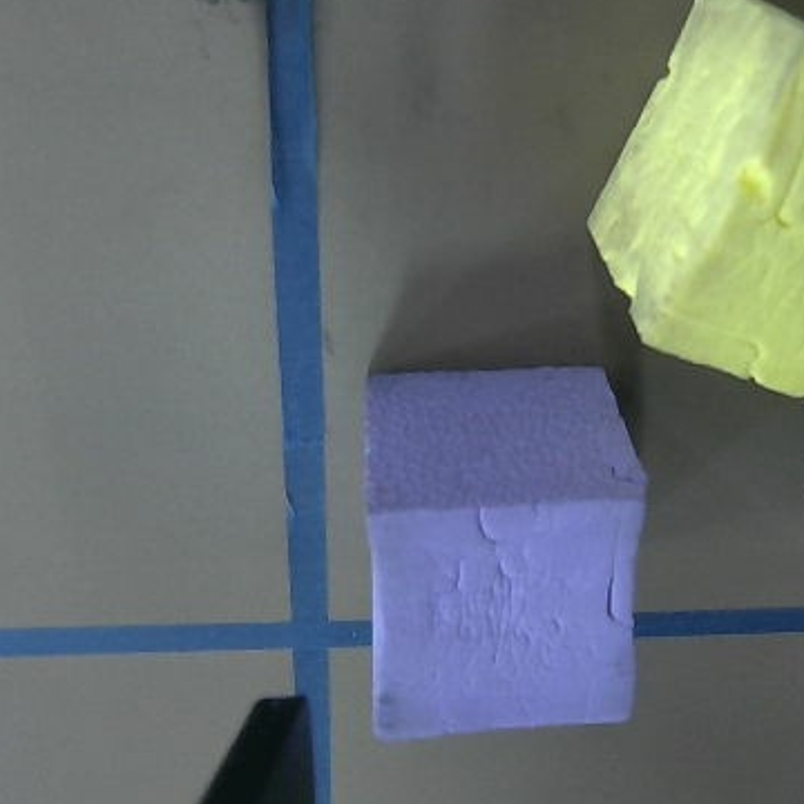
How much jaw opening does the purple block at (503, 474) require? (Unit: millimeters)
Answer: 52 millimeters
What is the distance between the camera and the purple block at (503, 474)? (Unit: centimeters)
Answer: 21.3 centimeters
